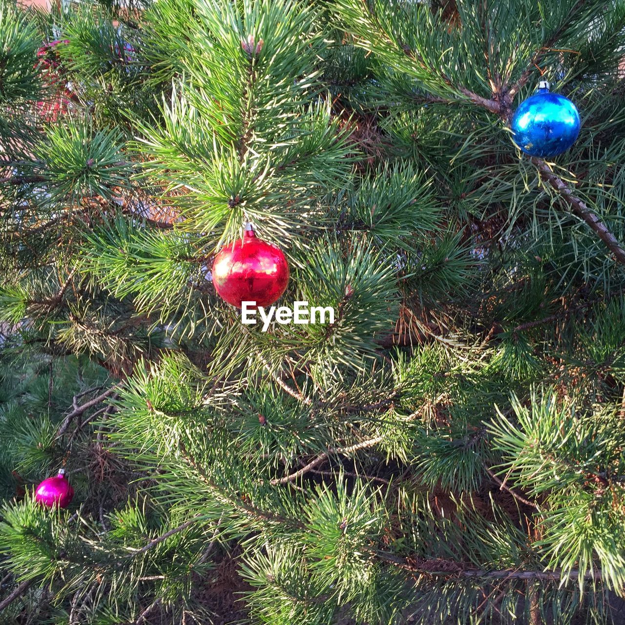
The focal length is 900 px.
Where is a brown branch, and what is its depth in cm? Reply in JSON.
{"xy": [484, 573], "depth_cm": 103.9}
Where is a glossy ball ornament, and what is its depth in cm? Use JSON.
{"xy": [250, 271], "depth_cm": 79.0}
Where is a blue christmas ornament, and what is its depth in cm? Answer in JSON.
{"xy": [546, 124], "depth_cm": 79.5}
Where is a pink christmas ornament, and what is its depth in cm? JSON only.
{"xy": [55, 491], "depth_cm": 131.6}
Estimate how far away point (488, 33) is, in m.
0.859
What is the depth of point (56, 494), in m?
1.312
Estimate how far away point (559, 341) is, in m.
1.102
